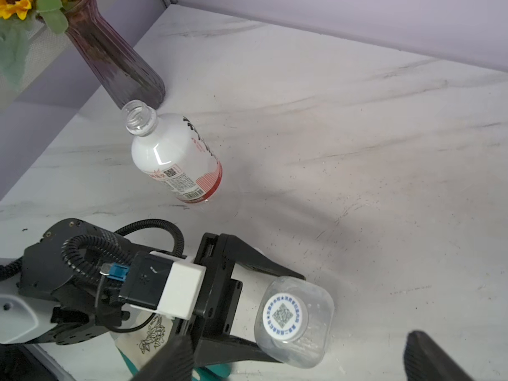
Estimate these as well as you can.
Query: Would the horizontal pixel coordinate of the centre be smaller than that of the vase?
A: no B: yes
Result: A
Query: Supposing the image were spun a quarter turn twice, would the vase lie to the right or left of the white bottle cap at (284, 316)?
A: left B: right
Result: B
Query: If you slide a card upward over the picture from the bottom, which of the white bottle cap at (284, 316) or the vase disappears sooner?
A: the white bottle cap B: the vase
Result: A
Query: If you rotated this photo by 180 degrees, would the vase be the higher of the two, compared with the white bottle cap at (284, 316)?
A: no B: yes
Result: A
